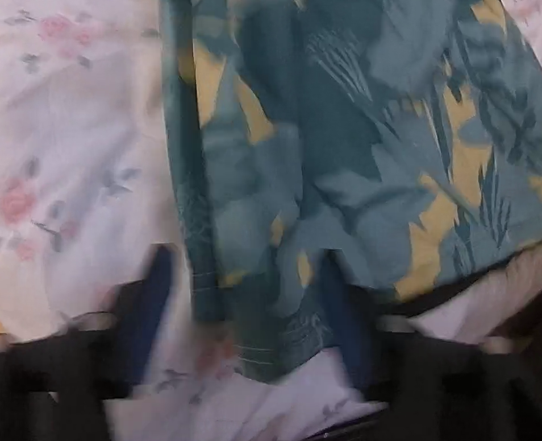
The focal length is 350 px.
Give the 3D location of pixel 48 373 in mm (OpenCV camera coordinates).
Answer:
(-47, 35, 60)

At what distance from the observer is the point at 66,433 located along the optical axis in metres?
0.046

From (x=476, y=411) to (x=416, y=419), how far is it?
0.017 meters

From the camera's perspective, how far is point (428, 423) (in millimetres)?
53

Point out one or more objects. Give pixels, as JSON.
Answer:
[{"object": "white floral bed cover", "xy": [26, 41]}]

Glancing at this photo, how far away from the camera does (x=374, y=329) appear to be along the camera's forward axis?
0.083 metres

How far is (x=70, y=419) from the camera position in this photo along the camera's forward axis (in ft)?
0.161

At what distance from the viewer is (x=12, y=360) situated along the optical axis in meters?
0.061

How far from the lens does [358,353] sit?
0.080 meters

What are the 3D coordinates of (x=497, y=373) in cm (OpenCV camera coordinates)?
(5.1, 3.6, 6.2)

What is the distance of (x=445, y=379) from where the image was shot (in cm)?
6.6

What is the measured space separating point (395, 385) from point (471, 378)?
1.9 cm

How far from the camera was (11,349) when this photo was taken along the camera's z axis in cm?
6.4
